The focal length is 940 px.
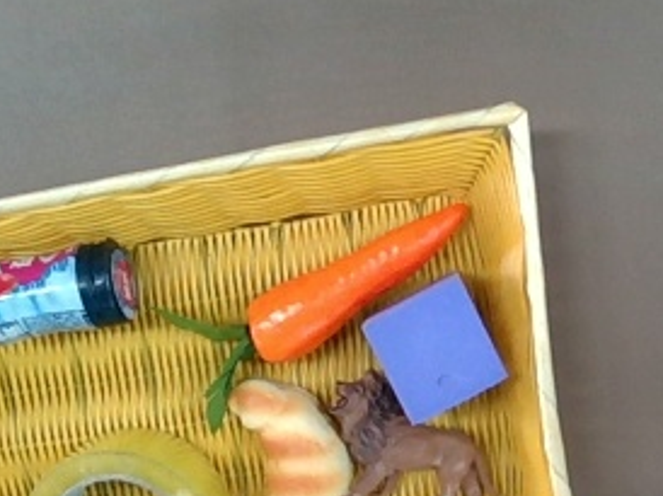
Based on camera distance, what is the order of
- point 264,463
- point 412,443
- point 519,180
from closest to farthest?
point 519,180
point 412,443
point 264,463

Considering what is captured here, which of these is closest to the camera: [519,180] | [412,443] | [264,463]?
[519,180]

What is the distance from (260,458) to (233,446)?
1.8 cm

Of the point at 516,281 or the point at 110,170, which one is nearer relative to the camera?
the point at 516,281

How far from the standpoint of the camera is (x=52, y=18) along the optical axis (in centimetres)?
58.1

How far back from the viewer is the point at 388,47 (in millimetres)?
558

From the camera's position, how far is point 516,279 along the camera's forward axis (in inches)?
19.74

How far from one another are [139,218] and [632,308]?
0.289 metres

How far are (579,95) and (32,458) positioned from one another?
39.7 centimetres

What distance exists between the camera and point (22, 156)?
0.588m

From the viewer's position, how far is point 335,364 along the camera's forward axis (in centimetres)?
55.9

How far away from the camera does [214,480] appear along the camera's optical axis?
22.28 inches

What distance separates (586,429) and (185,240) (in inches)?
10.48

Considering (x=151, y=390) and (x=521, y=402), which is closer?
(x=521, y=402)

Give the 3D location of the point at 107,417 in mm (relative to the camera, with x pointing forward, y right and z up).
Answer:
(585, -136, -105)

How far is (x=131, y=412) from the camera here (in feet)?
1.914

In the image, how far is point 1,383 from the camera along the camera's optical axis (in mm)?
591

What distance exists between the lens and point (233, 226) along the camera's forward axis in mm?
562

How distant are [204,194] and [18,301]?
0.119 metres

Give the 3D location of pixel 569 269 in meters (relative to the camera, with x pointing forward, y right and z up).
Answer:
(0.550, 0.142, -0.013)

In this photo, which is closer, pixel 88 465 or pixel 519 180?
pixel 519 180

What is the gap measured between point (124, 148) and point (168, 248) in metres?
0.063

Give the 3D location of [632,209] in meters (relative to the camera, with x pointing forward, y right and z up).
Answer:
(0.544, 0.177, 0.023)
